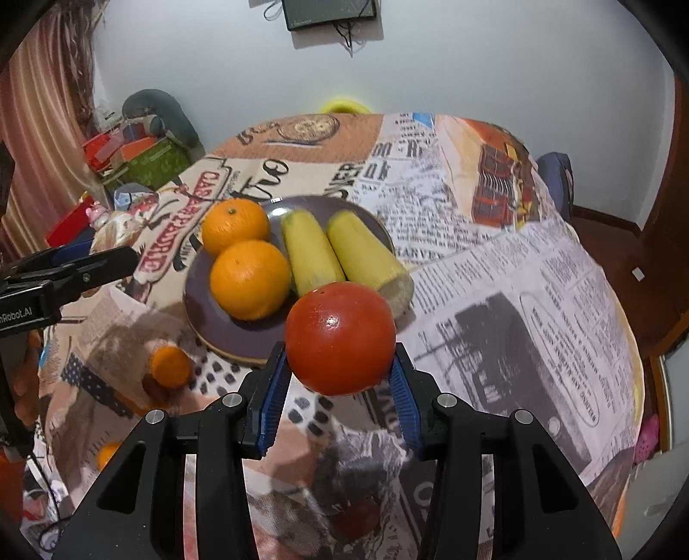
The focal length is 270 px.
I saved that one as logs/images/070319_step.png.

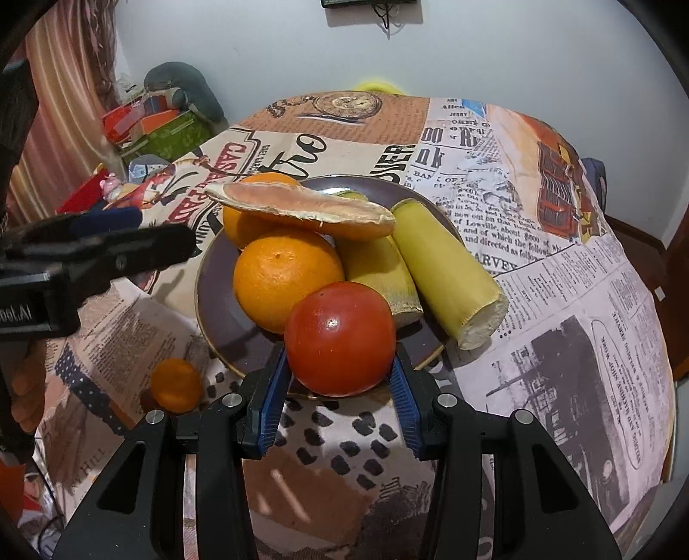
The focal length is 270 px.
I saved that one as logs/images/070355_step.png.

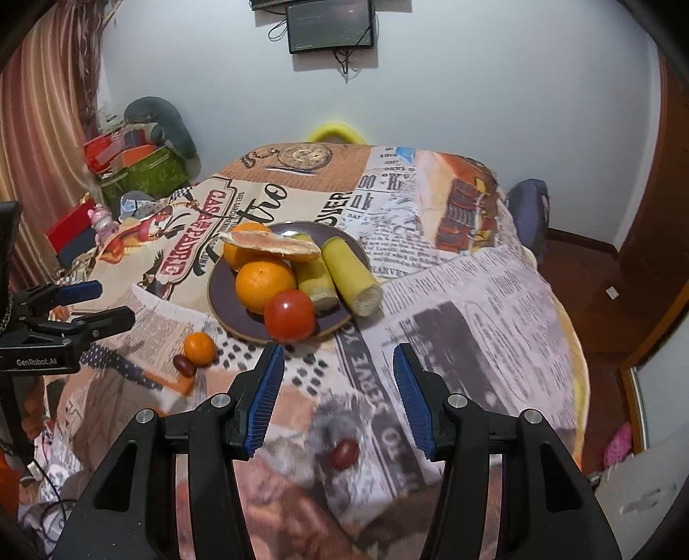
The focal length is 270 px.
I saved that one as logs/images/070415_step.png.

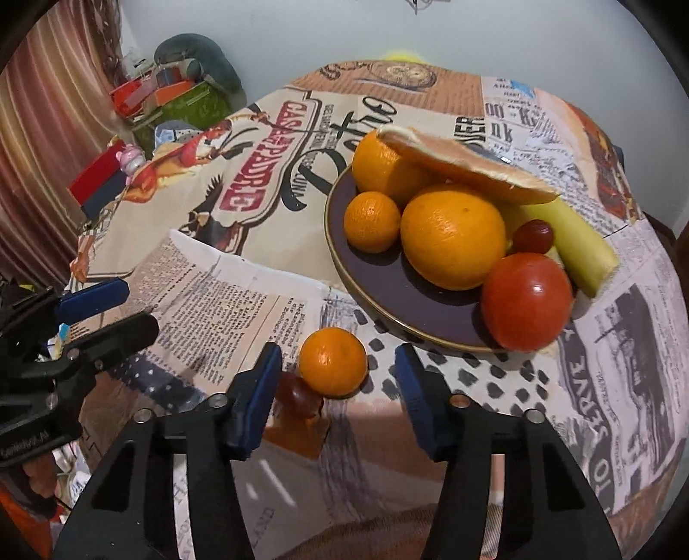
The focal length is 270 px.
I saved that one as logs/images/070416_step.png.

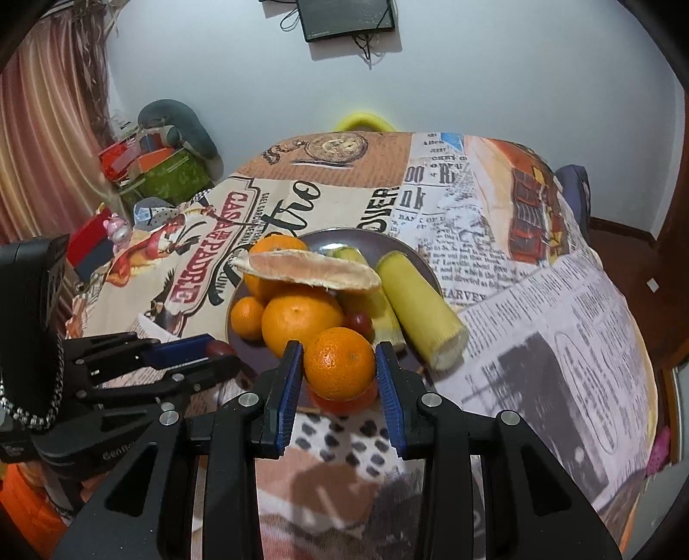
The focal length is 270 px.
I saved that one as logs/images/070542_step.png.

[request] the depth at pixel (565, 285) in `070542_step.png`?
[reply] It's about 0.207 meters away.
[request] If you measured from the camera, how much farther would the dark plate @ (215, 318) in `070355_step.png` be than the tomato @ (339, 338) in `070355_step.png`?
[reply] 0.069 meters.
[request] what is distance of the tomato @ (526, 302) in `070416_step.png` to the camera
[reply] Somewhere near 0.093 meters.
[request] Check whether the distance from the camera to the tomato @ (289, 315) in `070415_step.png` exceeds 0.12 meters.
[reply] yes
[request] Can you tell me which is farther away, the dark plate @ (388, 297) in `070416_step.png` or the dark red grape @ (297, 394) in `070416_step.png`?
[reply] Farther: the dark plate
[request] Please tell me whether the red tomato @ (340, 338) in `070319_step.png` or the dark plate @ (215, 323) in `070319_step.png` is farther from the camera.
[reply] The dark plate is further.
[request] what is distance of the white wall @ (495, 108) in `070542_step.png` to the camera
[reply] Around 0.855 meters.
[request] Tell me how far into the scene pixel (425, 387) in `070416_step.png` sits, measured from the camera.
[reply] I'd say 0.082 meters.
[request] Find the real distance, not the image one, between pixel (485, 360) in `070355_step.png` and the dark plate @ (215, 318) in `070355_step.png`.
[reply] About 0.175 meters, straight-line.
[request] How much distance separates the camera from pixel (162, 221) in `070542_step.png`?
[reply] 0.621 meters or so.
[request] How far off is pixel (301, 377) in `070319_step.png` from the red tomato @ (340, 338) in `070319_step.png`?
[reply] I get 0.024 meters.
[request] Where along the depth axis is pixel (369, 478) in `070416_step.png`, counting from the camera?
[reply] 0.102 meters from the camera.
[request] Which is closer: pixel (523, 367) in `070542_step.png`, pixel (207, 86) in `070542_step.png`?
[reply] Pixel (523, 367) in `070542_step.png` is closest.
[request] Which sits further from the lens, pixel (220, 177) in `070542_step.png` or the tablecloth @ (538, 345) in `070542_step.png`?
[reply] That's pixel (220, 177) in `070542_step.png`.
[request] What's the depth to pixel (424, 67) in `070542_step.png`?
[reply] Depth: 0.826 meters.
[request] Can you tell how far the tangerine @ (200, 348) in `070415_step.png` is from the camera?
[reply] Approximately 0.233 meters.
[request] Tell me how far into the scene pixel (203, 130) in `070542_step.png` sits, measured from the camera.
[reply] It's about 1.201 meters away.
